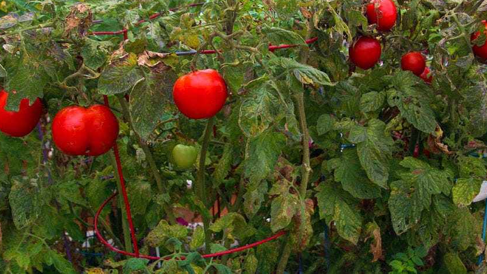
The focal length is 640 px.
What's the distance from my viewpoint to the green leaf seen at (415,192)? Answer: 957 mm
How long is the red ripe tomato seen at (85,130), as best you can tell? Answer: 90 mm
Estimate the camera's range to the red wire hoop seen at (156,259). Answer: 957 mm
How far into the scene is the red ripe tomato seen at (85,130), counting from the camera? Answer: 842 mm
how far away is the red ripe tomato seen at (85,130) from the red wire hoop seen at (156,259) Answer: 246 mm
